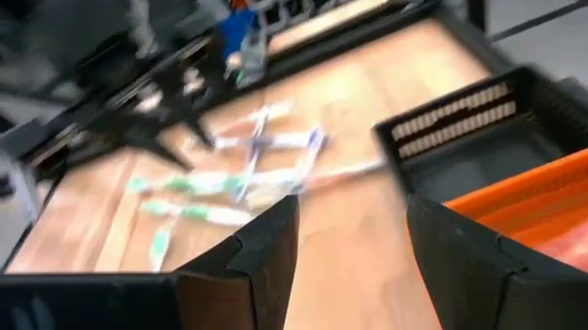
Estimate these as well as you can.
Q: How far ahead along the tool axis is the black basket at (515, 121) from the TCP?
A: I'd say 209 mm.
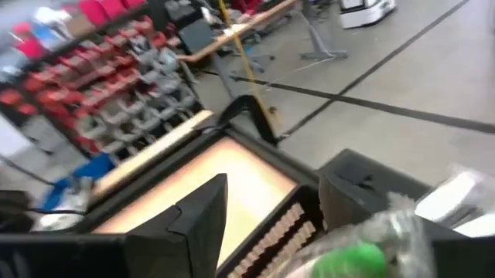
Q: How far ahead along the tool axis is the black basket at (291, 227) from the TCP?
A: I'd say 77 mm.
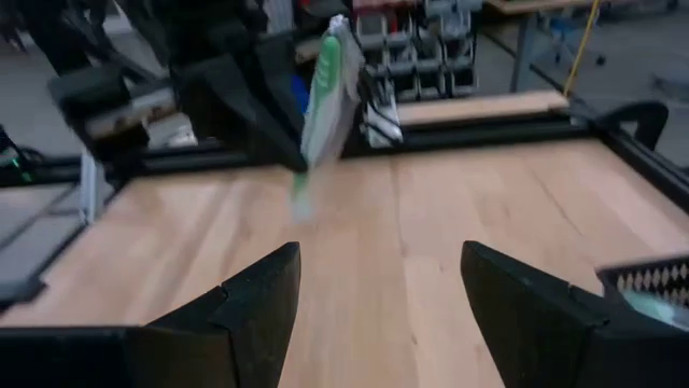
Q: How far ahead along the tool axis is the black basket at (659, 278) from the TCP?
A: I'd say 127 mm.
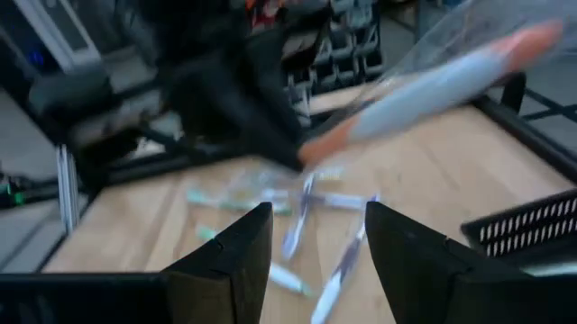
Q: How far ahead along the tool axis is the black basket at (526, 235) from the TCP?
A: I'd say 136 mm.
